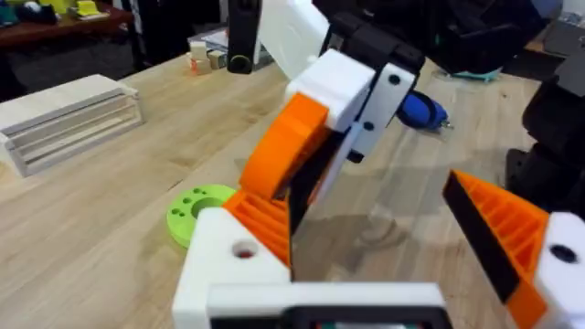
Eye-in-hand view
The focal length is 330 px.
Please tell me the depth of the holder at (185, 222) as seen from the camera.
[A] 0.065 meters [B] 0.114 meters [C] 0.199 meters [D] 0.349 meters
D

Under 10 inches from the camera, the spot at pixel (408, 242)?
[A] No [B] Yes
A

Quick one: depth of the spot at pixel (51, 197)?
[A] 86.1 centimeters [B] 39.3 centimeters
B

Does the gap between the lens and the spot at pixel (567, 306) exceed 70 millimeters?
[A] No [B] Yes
B

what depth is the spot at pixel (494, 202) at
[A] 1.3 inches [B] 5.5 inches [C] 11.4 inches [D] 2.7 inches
B

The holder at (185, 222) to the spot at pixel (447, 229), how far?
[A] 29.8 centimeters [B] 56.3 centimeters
A

